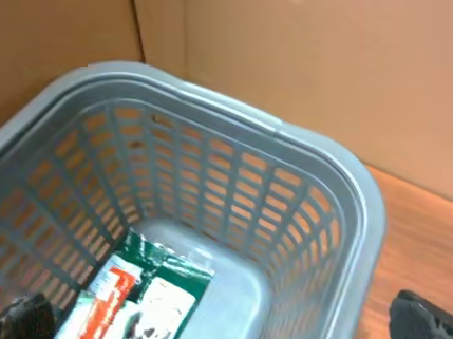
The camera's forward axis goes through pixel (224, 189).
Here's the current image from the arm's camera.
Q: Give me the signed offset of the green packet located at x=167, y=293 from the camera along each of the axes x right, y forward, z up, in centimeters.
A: [-7.4, 44.8, -13.5]
